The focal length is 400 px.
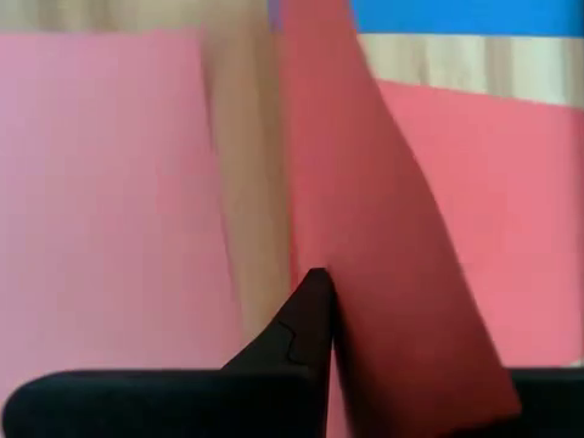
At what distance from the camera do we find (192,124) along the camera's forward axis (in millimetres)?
214

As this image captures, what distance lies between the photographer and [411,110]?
0.275m

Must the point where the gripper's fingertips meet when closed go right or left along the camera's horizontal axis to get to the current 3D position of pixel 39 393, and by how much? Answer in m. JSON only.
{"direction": "left", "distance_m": 0.033}

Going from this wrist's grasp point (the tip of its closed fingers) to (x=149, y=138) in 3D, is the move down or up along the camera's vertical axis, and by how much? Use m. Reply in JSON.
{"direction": "up", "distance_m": 0.061}

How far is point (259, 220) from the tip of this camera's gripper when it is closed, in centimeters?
12.9

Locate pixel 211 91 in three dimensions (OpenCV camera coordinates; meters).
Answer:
(-0.045, -0.070, 0.219)

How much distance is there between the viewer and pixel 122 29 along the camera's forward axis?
0.656ft

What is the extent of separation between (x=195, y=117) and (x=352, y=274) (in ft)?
0.533

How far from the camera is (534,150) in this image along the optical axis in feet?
1.074

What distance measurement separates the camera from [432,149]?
0.930ft

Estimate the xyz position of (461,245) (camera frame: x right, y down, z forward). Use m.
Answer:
(0.129, 0.020, 0.297)

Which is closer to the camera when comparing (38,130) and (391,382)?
(391,382)

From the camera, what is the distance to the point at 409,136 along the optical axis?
0.275 metres

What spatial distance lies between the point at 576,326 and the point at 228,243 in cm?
33.5

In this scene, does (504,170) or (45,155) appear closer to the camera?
(45,155)

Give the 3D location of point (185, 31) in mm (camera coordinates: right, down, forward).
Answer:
(-57, -101, 212)

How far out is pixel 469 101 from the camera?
0.971ft

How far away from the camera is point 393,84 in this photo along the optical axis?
0.881 feet

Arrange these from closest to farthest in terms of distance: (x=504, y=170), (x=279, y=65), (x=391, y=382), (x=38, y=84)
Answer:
(x=391, y=382), (x=38, y=84), (x=279, y=65), (x=504, y=170)

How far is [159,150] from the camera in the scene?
0.208 metres

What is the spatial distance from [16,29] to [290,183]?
0.504 feet

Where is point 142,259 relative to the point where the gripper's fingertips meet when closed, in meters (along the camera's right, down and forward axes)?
(-0.089, 0.003, 0.097)

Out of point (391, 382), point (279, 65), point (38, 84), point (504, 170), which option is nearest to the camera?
point (391, 382)

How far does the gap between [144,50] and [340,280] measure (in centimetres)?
17.5

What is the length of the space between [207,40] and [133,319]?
0.508 feet

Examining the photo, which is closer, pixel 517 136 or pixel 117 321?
pixel 117 321

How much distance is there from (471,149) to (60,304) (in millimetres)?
287
